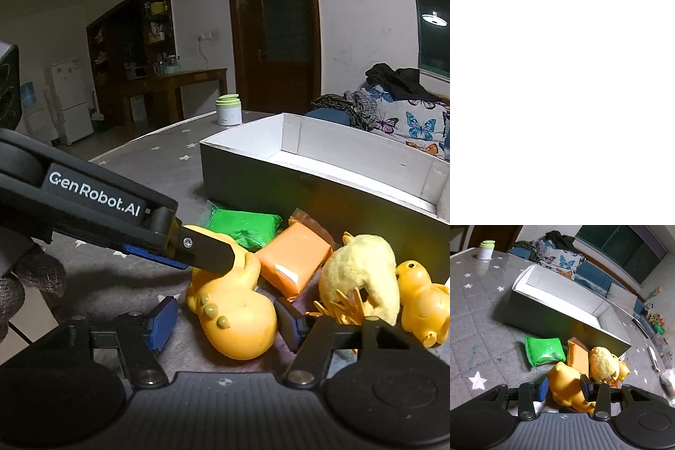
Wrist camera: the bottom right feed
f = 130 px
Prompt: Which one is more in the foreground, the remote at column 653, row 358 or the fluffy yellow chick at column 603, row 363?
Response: the fluffy yellow chick

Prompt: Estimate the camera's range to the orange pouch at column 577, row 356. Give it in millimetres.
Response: approximately 216mm

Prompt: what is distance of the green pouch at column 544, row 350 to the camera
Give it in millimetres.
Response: approximately 198mm

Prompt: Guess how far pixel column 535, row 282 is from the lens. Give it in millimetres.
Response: approximately 342mm

